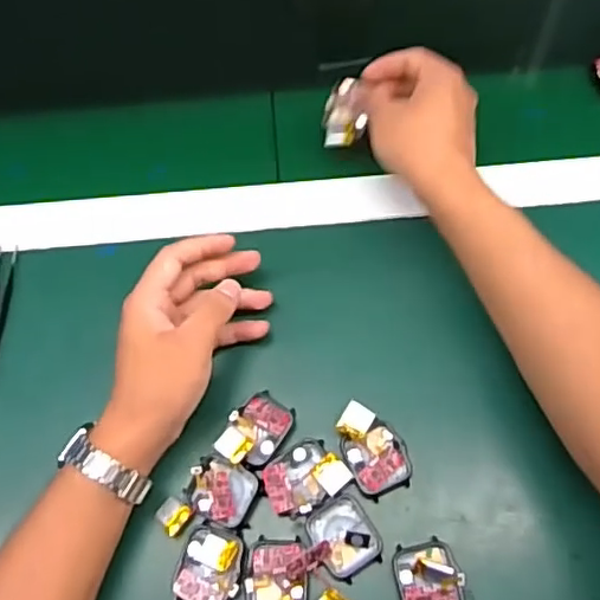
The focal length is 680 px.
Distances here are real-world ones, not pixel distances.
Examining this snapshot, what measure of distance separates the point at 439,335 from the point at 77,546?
0.897 ft

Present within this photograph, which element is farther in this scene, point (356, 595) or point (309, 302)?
point (309, 302)

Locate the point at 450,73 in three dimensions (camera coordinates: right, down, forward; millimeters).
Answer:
(104, -156, 465)

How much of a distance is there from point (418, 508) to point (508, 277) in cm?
15.8

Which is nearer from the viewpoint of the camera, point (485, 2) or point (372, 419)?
point (372, 419)

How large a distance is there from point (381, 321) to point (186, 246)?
155 millimetres

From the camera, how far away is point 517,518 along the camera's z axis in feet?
1.408

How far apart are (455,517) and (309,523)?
0.092 metres

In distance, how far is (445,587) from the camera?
15.84 inches

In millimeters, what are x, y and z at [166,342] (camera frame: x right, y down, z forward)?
(-80, 25, 413)

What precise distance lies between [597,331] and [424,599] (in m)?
0.184

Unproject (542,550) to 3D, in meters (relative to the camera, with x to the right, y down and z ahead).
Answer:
(0.151, 0.156, 0.422)

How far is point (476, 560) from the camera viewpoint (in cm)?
42.1

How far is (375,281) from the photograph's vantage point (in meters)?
0.509

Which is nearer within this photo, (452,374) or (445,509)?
(445,509)

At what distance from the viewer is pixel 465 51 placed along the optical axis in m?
1.196

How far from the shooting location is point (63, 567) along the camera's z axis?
384 millimetres

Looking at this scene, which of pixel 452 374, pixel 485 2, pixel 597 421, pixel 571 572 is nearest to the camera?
pixel 597 421

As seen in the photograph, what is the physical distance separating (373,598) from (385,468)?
0.253 ft

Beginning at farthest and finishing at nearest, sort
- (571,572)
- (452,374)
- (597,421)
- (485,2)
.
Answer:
(485,2) → (452,374) → (571,572) → (597,421)

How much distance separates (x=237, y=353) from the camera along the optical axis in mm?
497

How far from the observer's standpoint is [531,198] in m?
0.534

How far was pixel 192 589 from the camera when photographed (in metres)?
0.413
